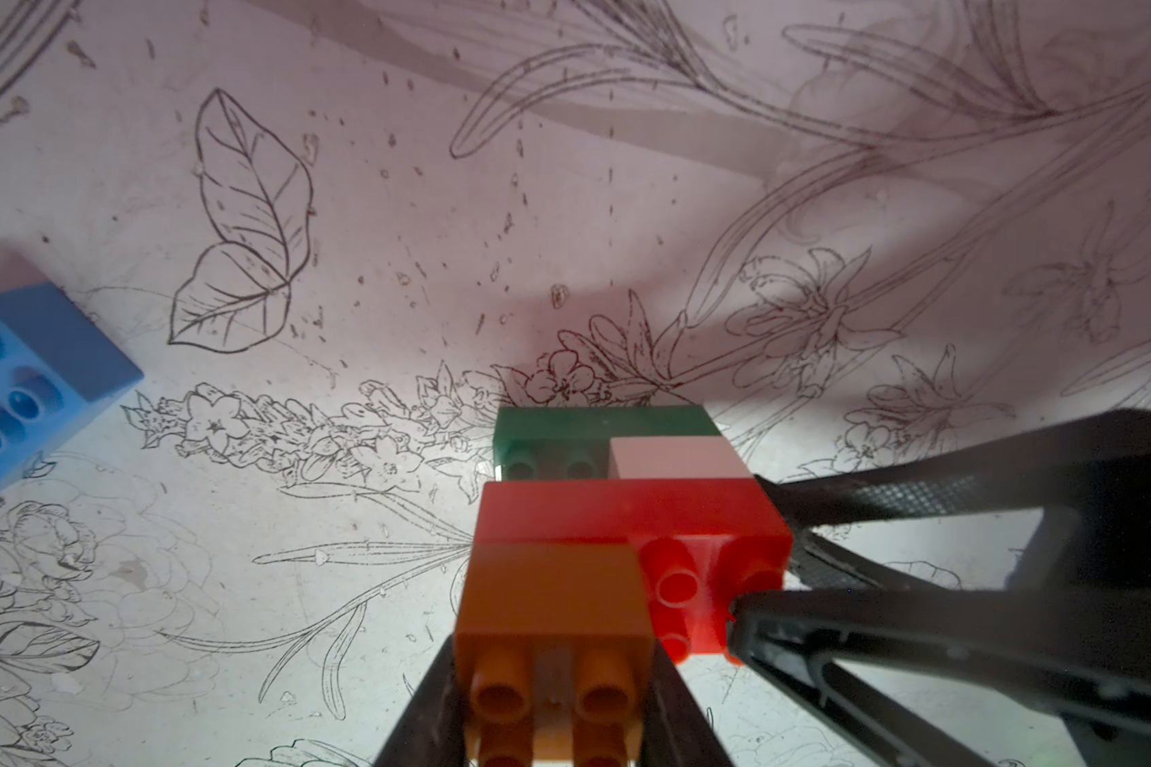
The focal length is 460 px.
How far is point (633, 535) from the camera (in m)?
0.091
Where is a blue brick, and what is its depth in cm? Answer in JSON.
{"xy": [24, 371], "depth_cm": 11.2}
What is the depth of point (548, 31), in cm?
10.2
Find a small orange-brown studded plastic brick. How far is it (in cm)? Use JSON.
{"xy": [552, 630], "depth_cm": 7.2}
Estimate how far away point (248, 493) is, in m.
0.150
